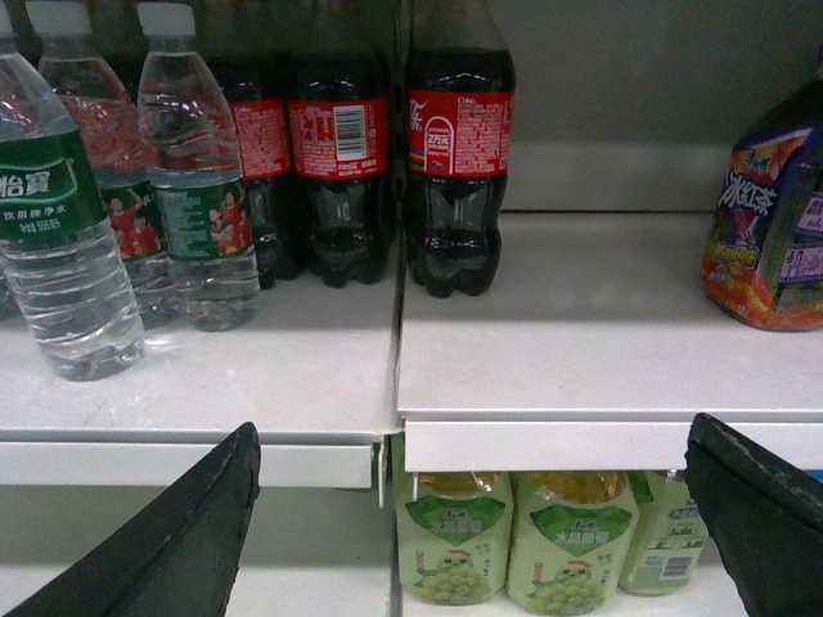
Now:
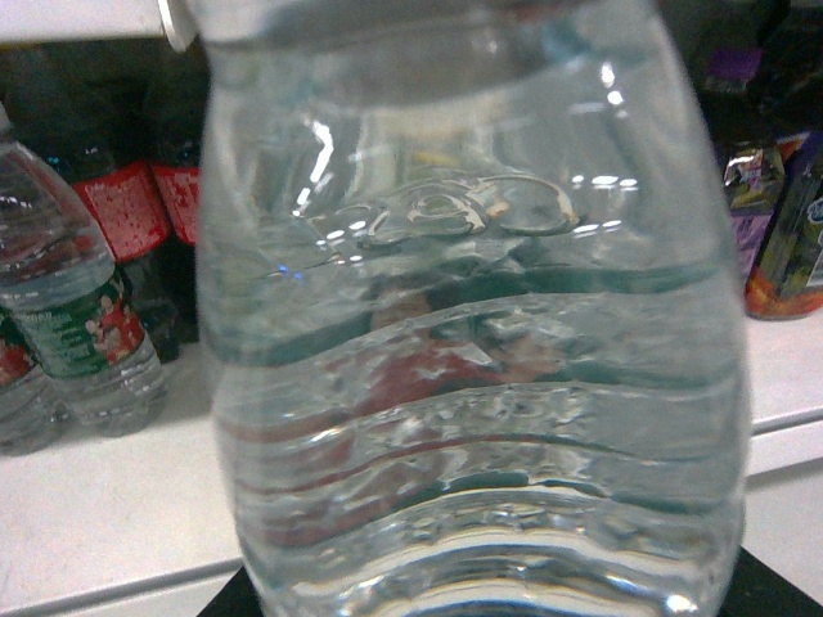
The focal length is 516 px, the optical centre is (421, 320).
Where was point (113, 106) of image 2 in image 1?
[269, 54]
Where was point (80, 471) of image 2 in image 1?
[174, 349]
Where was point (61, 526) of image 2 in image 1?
[150, 382]
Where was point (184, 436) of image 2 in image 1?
[264, 341]
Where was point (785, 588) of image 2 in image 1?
on the gripper
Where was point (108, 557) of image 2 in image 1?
[182, 410]
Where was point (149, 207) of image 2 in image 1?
[279, 139]
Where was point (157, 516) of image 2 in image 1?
[228, 390]
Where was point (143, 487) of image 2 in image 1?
[221, 369]
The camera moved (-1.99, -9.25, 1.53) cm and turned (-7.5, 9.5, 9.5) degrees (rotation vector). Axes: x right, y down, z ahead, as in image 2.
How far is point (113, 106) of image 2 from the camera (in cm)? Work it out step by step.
Same point in image 1: (269, 54)
Lens distortion: small
With the camera's turn undone = (269, 54) rotated by (7.5, -9.5, -9.5) degrees = (97, -21)
Parallax in y = -21 - 106 = -127 px
Pixels from centre = -21 - 320 = -341 px
Depth = (focal length * move down - pixels from centre * move ahead) / parallax = (516 * (-9.25) - (-341) * 1.53) / (-127) = (-4773 - (-521.73)) / (-127) = -4251.27 / (-127) = 33.5 cm
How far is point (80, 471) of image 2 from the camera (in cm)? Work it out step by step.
Same point in image 1: (174, 349)
Lens distortion: small
With the camera's turn undone = (174, 349) rotated by (7.5, -9.5, -9.5) degrees = (64, 333)
Parallax in y = 333 - 471 = -138 px
Pixels from centre = 333 - 320 = 13 px
Depth = (focal length * move down - pixels from centre * move ahead) / parallax = (516 * (-9.25) - 13 * 1.53) / (-138) = (-4773 - 19.89) / (-138) = -4792.89 / (-138) = 34.7 cm
